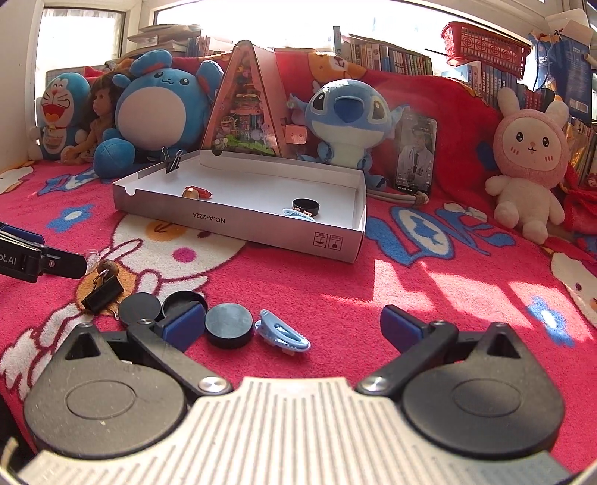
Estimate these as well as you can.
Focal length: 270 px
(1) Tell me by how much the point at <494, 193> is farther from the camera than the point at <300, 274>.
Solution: 18.7 centimetres
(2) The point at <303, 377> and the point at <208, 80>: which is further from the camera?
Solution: the point at <208, 80>
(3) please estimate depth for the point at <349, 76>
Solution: 48.1 centimetres
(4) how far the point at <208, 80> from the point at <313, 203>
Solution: 33.9 centimetres
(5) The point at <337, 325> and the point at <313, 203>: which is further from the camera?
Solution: the point at <313, 203>
